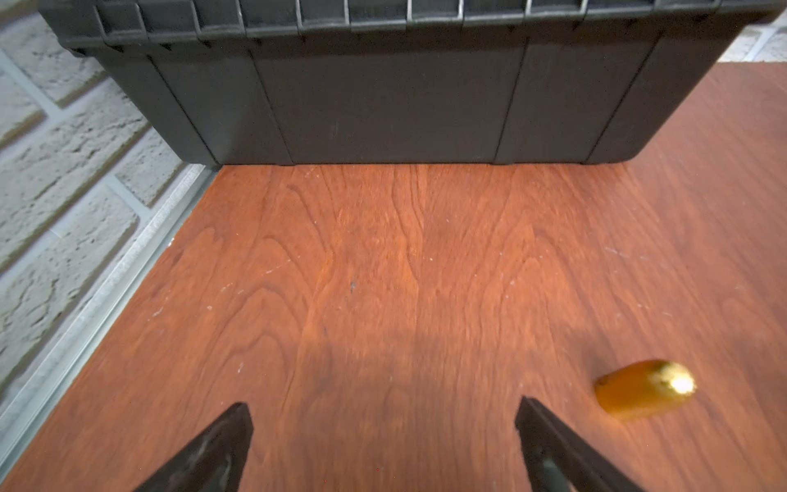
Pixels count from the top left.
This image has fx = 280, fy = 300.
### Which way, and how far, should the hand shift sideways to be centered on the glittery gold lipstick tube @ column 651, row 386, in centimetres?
Maybe 10.6 cm to the right.

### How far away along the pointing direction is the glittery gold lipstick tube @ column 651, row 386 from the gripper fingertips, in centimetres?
Approximately 1.4 cm.

